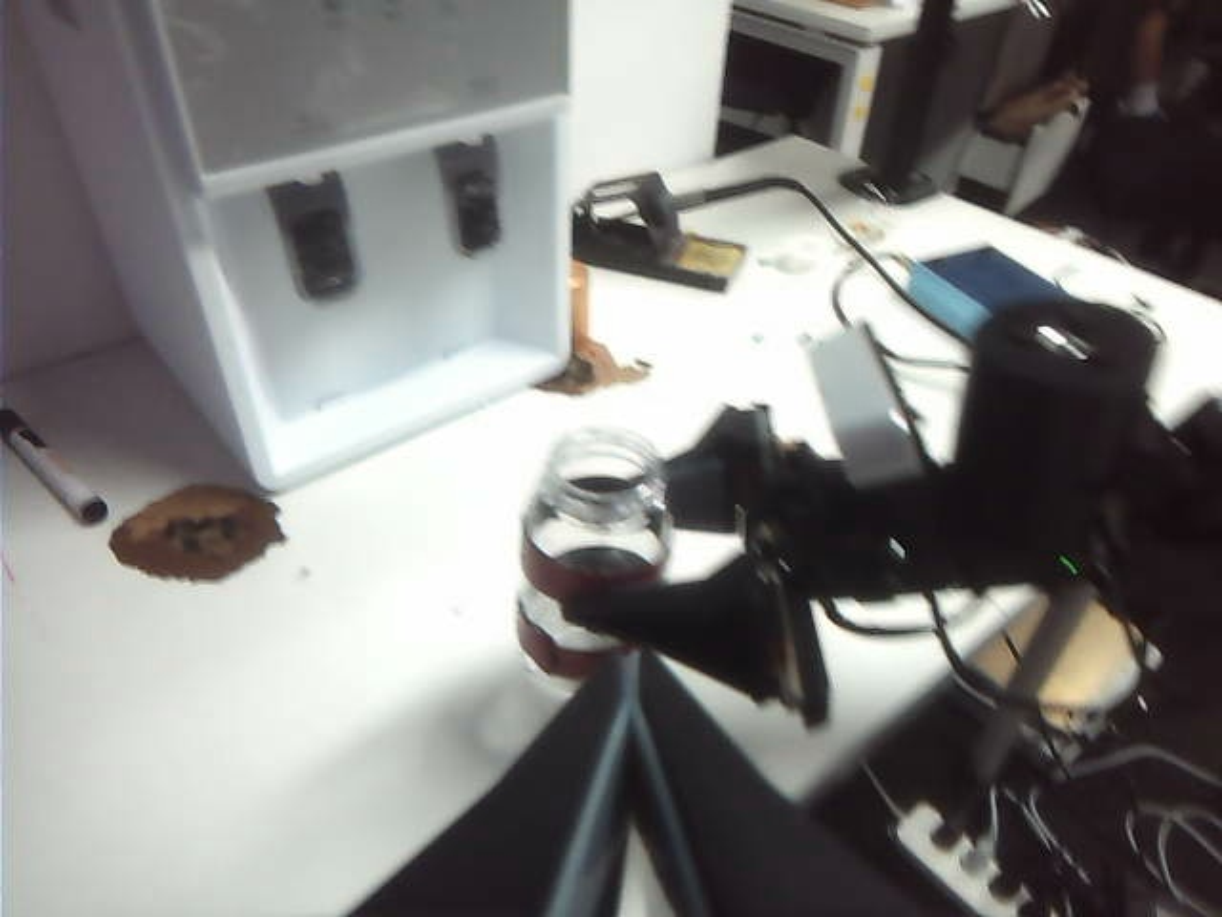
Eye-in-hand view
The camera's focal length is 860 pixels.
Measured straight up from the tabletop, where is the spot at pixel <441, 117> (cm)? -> 23.0
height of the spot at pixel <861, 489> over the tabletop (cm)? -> 19.6
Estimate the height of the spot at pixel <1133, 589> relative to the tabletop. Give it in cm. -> 15.7
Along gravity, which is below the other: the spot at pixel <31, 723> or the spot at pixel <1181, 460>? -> spot at pixel <31, 723>
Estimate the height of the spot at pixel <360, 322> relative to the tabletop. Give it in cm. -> 8.3
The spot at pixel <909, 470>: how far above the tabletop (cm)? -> 20.9
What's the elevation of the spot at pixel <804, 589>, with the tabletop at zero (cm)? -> 16.0
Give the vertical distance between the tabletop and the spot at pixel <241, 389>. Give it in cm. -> 8.7
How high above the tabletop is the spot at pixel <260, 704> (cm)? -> 0.0
